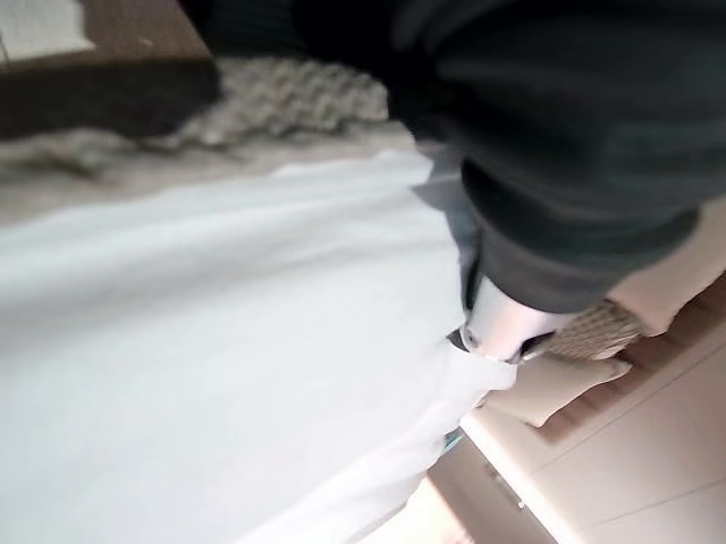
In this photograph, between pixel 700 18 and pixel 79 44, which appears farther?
pixel 79 44

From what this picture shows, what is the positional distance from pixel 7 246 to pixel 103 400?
0.147ft

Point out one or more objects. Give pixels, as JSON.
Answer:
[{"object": "white cloth", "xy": [228, 375]}]

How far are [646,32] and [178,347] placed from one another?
141 millimetres

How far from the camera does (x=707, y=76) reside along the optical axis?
87 mm

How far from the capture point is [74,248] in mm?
77

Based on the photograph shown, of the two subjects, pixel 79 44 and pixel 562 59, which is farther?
pixel 79 44

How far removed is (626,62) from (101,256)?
152 mm

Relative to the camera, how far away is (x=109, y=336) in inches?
3.39

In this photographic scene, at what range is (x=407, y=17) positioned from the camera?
0.090m

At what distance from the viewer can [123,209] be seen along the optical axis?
0.353 ft

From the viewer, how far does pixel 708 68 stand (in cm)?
8.6

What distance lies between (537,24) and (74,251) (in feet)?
0.340

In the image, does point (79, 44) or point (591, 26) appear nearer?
point (591, 26)

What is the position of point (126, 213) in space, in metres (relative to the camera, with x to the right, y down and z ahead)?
(-0.076, -0.025, 0.111)

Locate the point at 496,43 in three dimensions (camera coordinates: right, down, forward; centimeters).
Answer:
(2.9, -5.8, 8.3)

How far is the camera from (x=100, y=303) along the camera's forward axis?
8.9cm

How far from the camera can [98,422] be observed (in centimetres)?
10.5
